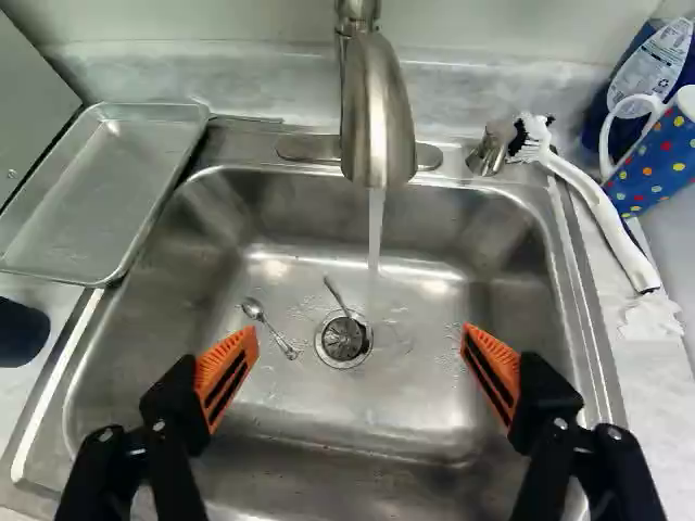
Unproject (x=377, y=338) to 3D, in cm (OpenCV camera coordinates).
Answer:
(3.9, 12.6, 50.2)

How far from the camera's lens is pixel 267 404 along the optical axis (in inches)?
17.93

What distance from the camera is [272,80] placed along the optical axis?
0.399 m

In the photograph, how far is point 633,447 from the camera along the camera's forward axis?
0.092 metres

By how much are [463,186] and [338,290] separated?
30.0cm

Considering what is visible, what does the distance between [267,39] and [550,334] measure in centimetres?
55.8

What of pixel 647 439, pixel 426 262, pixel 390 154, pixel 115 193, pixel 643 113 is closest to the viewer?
pixel 390 154

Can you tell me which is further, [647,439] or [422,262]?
[422,262]

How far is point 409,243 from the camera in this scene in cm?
49.7

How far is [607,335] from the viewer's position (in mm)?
287

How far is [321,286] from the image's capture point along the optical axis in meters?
0.542

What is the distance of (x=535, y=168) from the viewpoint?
382 millimetres

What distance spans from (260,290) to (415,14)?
19.95 inches

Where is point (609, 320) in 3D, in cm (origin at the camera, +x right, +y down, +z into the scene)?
(29.3, 5.5, 29.3)

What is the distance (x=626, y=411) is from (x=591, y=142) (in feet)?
1.159

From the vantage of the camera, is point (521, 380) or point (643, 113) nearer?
point (521, 380)

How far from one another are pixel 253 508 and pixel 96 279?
0.318 meters

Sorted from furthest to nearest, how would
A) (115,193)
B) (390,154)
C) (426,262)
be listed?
(426,262), (115,193), (390,154)

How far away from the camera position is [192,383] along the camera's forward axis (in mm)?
121

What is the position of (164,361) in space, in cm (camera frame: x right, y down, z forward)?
(-28.3, 13.0, 37.8)

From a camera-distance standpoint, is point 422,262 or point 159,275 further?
point 422,262

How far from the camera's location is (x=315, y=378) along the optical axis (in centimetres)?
47.5

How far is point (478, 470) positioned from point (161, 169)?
0.643 meters
